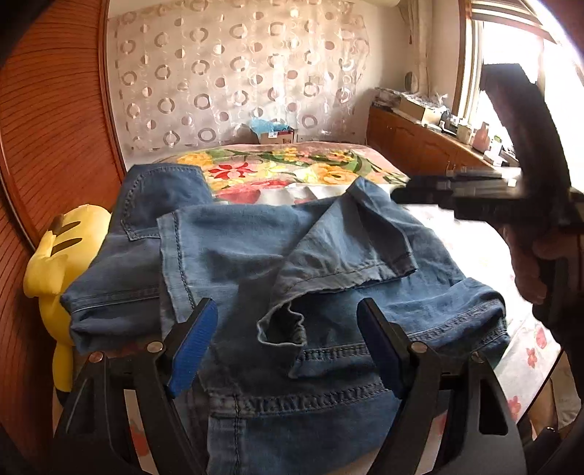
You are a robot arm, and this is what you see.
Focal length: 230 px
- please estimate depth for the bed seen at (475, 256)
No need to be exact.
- The camera sees the bed seen at (475, 256) at a depth of 24 cm.
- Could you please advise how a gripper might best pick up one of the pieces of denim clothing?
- Pinch a raised fold and lift slowly.
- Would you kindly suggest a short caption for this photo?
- Laundry waiting to be sorted
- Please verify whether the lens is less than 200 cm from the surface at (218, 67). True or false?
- True.
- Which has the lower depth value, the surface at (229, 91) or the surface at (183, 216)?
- Looking at the surface at (229, 91) and the surface at (183, 216), the camera sits closer to the surface at (183, 216).
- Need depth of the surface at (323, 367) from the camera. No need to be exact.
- Seen from the camera, the surface at (323, 367) lies at a depth of 12 cm.
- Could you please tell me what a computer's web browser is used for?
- Viewing websites
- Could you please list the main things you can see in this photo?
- I can see denim clothes, a bed with a floral cover, a yellow plush-looking item, a patterned curtain, a wooden cabinet and black and blue gripper parts.
